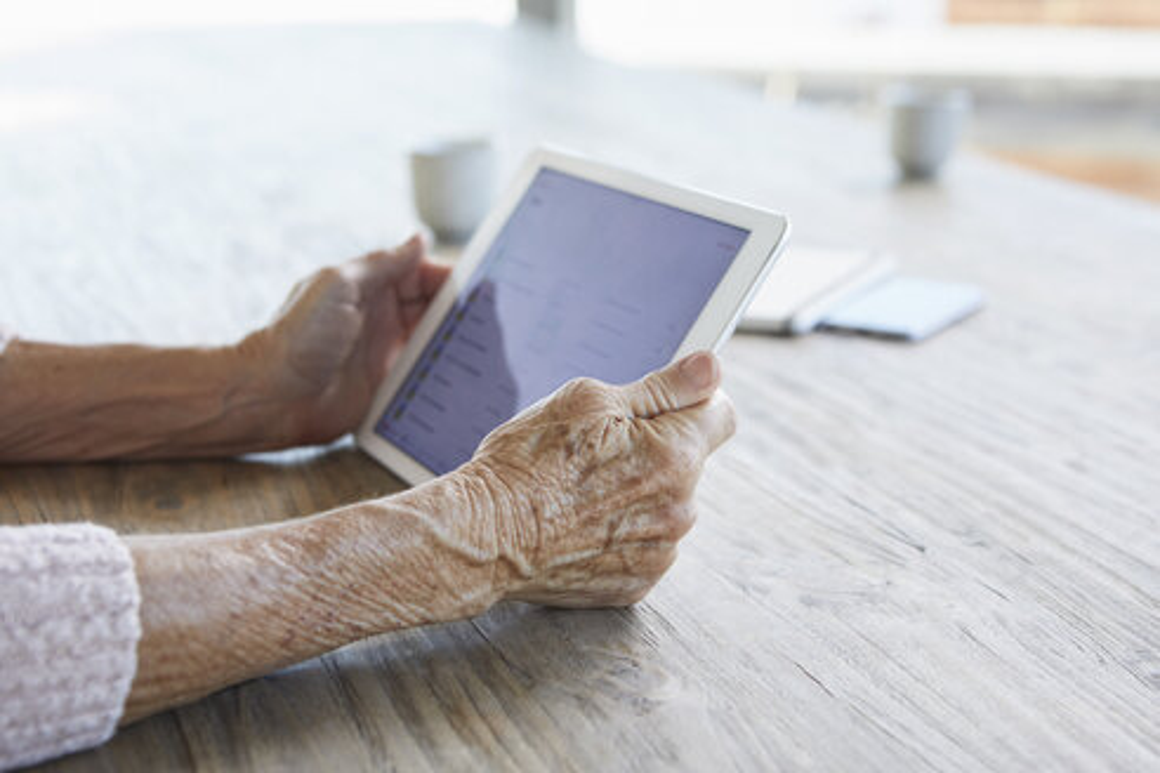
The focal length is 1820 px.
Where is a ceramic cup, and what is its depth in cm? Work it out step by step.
Pixel: (453, 185)
Edges: (446, 243), (458, 140)
Size in pixels = sqrt((458 - 446)**2 + (243 - 140)**2) = 104 px
True size ~ 8.9 cm
Depth = focal length * true size / size in pixels = 1820 * 8.9 / 104 = 155.8 cm
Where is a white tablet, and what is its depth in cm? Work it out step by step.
Pixel: (567, 302)
Edges: (359, 430), (755, 208)
Size in pixels = sqrt((755 - 359)**2 + (430 - 208)**2) = 454 px
True size ~ 26.6 cm
Depth = focal length * true size / size in pixels = 1820 * 26.6 / 454 = 106.6 cm
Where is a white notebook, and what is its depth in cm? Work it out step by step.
Pixel: (812, 288)
Edges: (739, 324), (882, 255)
Size in pixels = sqrt((882 - 739)**2 + (324 - 255)**2) = 159 px
True size ~ 12.1 cm
Depth = focal length * true size / size in pixels = 1820 * 12.1 / 159 = 138.5 cm
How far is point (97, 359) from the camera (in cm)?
111.5
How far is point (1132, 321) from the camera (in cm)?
134.7
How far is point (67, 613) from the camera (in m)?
0.840
